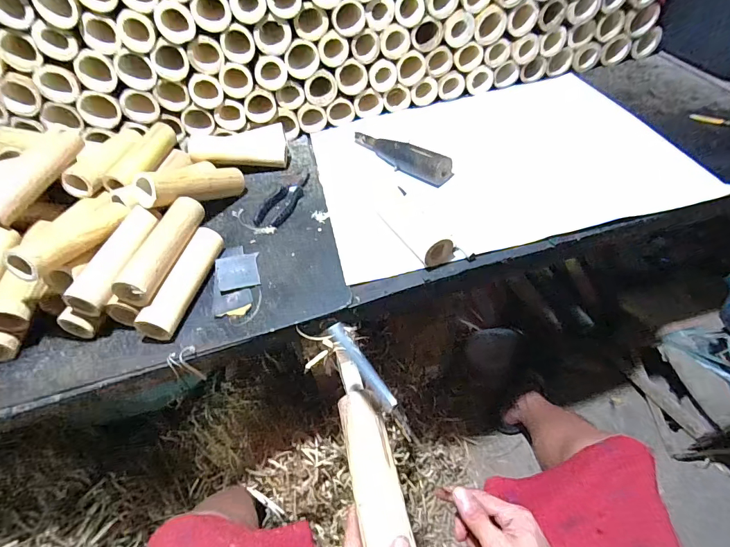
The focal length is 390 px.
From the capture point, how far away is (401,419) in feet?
2.586

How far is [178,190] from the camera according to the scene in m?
0.620

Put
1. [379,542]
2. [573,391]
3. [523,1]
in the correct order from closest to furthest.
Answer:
[379,542] → [523,1] → [573,391]

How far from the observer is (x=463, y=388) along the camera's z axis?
1044mm

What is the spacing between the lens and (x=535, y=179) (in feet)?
2.741

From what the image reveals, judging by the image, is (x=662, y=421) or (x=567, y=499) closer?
(x=567, y=499)

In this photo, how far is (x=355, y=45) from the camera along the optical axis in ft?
2.478

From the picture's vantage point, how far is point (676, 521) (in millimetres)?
818

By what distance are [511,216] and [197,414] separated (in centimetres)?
85.5

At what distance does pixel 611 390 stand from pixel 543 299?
0.917 ft

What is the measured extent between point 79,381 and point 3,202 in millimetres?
283

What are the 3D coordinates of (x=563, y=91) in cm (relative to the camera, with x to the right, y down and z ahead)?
(42.2, -38.9, 83.1)

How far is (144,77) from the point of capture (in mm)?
707

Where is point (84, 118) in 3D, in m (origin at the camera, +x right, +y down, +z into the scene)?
(-0.525, -0.291, 0.730)

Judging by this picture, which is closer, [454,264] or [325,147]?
[454,264]

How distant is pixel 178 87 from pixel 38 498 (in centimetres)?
84.9

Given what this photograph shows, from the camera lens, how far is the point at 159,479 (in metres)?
0.871

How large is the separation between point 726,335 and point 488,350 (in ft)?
1.622

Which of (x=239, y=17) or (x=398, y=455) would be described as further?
(x=398, y=455)

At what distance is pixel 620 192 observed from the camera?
2.392 feet

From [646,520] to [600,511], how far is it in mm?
44

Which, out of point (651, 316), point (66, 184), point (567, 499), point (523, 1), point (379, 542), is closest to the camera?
point (379, 542)

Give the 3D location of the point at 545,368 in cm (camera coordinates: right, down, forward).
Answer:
(49.5, 26.0, 106.7)
